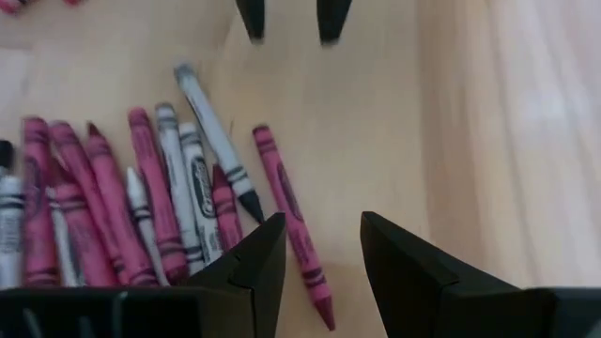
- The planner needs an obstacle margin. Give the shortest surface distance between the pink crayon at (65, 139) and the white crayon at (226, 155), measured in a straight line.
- Around 47 millimeters.
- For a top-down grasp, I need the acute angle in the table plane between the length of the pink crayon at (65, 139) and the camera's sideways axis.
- Around 54 deg.
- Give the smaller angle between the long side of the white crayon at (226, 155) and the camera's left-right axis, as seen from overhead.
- Around 61 deg.
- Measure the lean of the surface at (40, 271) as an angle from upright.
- Around 86 deg.
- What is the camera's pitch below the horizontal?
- Around 68 deg.
